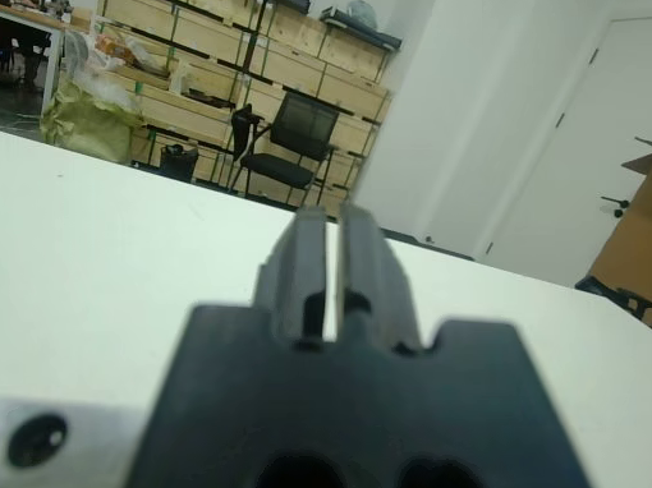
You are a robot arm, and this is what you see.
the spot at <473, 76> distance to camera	2.6 metres.
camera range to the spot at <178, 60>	2.6 metres.
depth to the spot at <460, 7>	2.4 metres.
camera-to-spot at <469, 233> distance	3.0 metres.
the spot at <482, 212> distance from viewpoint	3.0 metres.
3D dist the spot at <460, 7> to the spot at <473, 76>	0.4 metres.
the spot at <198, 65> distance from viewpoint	2.6 metres.
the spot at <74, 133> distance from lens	2.0 metres.
